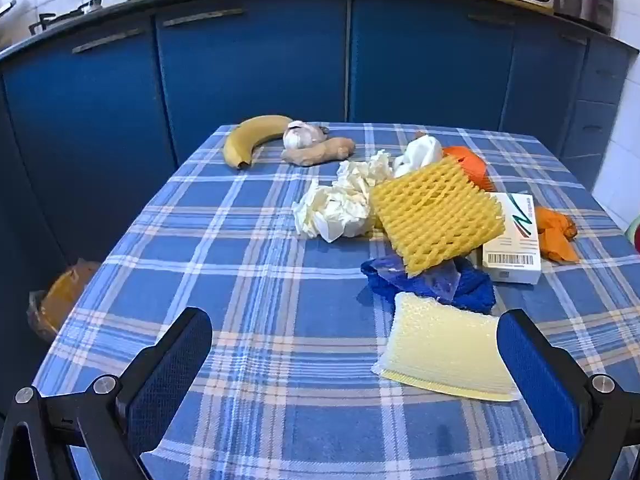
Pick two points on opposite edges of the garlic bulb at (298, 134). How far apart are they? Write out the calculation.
Physical size ≈ 5.6 cm
Opposite edges: (283, 134), (327, 134)
Apparent size = 327 - 283 = 44 px
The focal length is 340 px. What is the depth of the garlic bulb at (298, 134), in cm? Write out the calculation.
Distance = focal length × physical size / apparent size = 340 × 5.6 / 44 = 43.3 cm
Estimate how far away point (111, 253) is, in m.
0.261
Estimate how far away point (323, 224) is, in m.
0.272
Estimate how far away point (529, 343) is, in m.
0.085
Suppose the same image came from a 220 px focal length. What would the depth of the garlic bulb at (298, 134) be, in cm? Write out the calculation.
Distance = focal length × physical size / apparent size = 220 × 5.6 / 44 = 28.0 cm
